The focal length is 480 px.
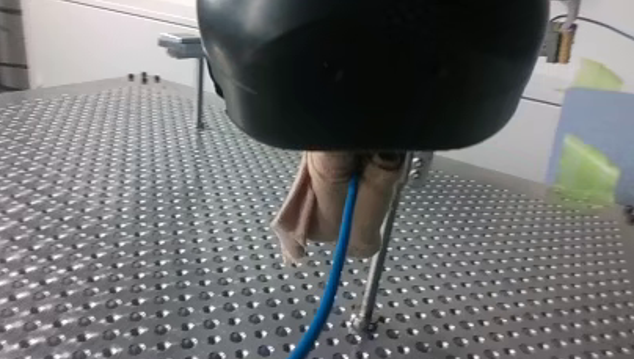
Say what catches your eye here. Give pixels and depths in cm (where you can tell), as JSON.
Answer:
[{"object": "thin post", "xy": [378, 268], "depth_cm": 29.2}, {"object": "blue cable", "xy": [327, 295]}]

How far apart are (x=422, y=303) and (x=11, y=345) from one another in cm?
25.6

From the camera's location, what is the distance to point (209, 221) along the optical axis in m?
0.410

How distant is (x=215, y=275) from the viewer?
339 millimetres

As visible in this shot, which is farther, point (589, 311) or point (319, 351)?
point (589, 311)

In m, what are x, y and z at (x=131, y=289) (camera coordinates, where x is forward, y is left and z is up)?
(0.315, 0.123, -0.073)

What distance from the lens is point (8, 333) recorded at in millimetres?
265

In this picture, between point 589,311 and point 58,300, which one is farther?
point 589,311

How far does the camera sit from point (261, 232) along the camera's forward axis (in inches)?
15.83

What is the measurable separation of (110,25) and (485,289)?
1423mm

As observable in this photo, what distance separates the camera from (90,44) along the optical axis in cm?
151.3

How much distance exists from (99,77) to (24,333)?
1433mm

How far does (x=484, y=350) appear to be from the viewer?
0.302 metres

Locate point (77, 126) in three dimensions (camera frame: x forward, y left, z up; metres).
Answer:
(0.576, 0.286, 0.064)

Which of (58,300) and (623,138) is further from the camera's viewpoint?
(623,138)

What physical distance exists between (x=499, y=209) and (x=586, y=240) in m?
0.086

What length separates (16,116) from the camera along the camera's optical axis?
0.576 m

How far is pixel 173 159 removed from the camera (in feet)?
1.721
